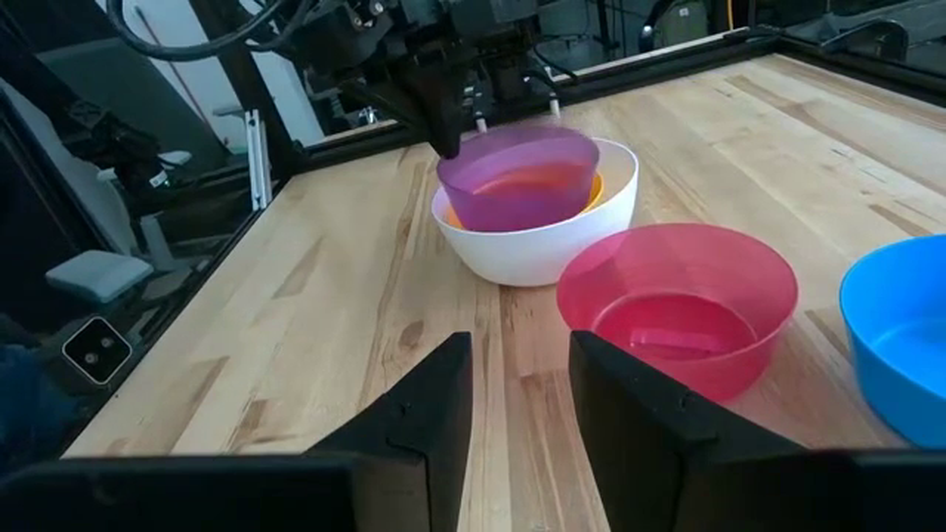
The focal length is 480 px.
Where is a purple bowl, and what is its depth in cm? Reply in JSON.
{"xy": [518, 179], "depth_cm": 39.2}
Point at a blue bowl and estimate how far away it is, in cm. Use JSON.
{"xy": [895, 281], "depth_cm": 23.5}
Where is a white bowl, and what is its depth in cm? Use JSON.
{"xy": [521, 257], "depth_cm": 32.3}
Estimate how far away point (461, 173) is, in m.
0.39
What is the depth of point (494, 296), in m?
0.36
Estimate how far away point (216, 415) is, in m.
0.32
